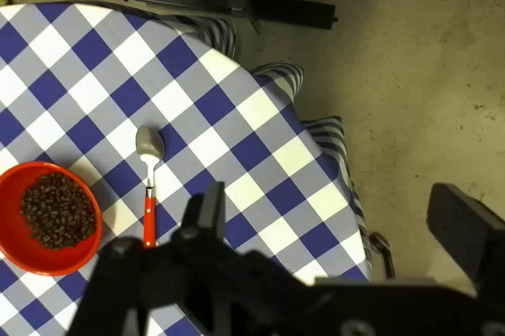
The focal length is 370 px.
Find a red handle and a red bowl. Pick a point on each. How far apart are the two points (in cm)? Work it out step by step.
Red handle: at (150, 217), depth ≈ 53.1 cm
Red bowl: at (10, 224), depth ≈ 53.4 cm
Offset across the image ≈ 20.0 cm
Depth offset = 53.4 - 53.1 = 0.3 cm
Straight-line distance = sqrt(offset across the image^2 + depth offset^2) = sqrt(20.0^2 + 0.3^2) = 20.0 cm
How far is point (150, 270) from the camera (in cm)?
10.5
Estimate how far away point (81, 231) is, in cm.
54.1
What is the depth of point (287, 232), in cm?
53.9
